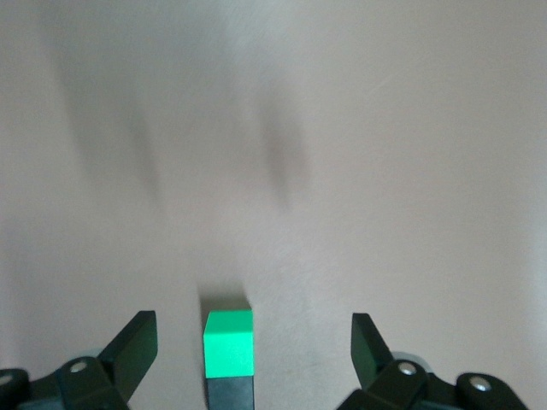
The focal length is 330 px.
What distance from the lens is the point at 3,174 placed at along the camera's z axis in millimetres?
230

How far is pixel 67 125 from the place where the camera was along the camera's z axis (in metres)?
0.228

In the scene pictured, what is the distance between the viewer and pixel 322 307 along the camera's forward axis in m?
0.274

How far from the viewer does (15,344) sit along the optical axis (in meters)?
0.255

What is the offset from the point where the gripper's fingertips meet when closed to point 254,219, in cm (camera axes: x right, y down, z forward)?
(-0.7, -5.4, 9.4)

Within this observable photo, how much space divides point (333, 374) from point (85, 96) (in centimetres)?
28.9

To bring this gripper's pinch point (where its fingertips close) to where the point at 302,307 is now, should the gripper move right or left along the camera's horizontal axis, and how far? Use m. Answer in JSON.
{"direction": "right", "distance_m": 0.032}

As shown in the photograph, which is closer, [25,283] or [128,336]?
[128,336]

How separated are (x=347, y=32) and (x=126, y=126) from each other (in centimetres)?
17.1

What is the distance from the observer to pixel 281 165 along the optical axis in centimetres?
25.1

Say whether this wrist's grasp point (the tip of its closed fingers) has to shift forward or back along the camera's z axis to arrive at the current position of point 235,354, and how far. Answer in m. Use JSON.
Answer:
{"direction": "forward", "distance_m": 0.073}

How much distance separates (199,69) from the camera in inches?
8.98

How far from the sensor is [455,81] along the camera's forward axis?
0.824 ft

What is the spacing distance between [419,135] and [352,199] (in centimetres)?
7.1

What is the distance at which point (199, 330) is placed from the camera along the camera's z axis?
267 millimetres

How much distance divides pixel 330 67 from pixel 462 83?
10.5 centimetres

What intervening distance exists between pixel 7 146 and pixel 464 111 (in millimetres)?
335

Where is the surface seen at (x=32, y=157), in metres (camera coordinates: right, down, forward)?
(-0.171, -0.036, 0.230)

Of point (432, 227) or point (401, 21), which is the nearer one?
point (401, 21)

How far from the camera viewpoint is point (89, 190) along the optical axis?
24.0 cm

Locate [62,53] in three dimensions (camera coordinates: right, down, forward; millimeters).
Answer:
(-143, -104, 219)

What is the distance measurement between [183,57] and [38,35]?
0.308ft

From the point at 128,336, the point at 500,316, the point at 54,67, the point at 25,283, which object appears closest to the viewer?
the point at 128,336

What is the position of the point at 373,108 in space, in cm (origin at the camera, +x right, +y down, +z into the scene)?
(7.4, -7.6, 24.9)

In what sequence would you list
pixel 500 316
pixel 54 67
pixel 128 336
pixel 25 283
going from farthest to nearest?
pixel 500 316
pixel 25 283
pixel 54 67
pixel 128 336

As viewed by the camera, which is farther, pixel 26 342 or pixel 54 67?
pixel 26 342

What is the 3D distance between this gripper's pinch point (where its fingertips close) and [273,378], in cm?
14.0
